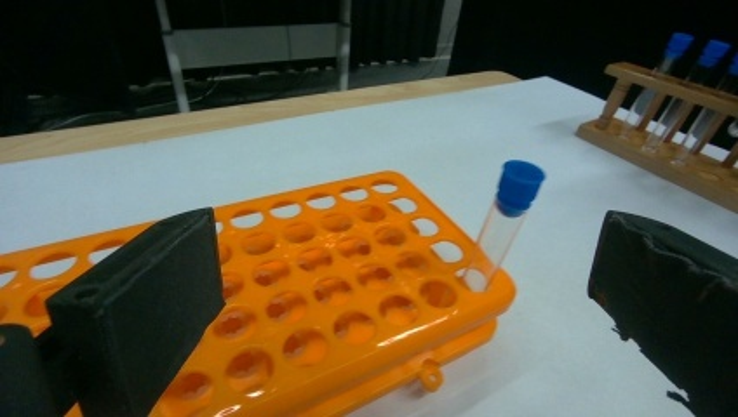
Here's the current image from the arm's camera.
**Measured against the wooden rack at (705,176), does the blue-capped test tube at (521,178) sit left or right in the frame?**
left

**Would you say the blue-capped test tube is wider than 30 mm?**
No

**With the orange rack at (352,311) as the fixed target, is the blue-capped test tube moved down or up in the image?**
down

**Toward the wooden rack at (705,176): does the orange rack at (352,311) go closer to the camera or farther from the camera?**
farther

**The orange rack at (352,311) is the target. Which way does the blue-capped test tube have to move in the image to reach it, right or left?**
left

